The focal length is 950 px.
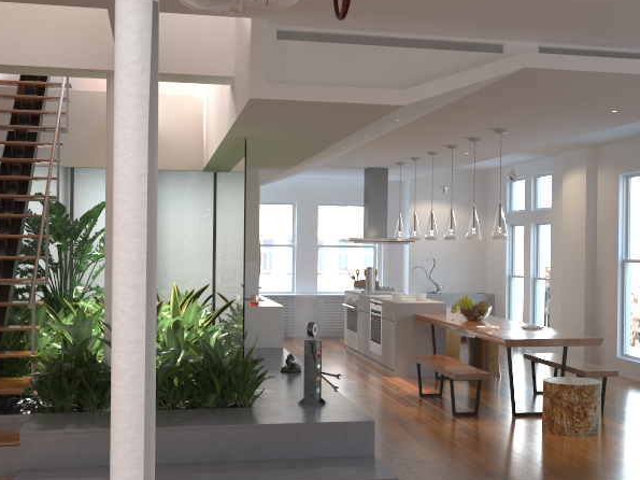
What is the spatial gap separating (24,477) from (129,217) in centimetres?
355

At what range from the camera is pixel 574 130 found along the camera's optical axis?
27.9 feet

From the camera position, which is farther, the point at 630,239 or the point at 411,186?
the point at 411,186

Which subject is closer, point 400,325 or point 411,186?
point 400,325

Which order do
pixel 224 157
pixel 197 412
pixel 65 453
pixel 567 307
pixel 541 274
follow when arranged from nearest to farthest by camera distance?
1. pixel 65 453
2. pixel 197 412
3. pixel 224 157
4. pixel 567 307
5. pixel 541 274

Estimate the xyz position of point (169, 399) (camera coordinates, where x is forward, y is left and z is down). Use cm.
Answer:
(631, 98, 105)

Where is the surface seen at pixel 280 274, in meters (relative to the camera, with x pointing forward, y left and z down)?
(15.44, 0.63, 0.56)

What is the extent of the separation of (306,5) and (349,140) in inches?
112

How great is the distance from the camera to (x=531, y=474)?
19.9 feet

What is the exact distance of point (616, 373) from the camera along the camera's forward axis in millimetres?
8256

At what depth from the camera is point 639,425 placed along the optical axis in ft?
25.4

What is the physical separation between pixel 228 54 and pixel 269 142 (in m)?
1.27

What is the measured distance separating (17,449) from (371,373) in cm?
580

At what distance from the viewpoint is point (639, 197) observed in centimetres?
1066

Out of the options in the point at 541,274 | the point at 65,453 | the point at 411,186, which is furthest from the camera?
the point at 411,186

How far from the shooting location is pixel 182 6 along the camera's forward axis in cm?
510

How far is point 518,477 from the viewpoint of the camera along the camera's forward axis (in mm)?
5981

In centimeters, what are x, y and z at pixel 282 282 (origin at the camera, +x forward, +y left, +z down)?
(1544, 60, 69)

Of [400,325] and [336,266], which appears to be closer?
[400,325]

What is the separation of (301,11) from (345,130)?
5.48ft

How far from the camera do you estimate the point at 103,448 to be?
5.66 meters

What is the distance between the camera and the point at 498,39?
5.67 m

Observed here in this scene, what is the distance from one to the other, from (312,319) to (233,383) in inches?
356
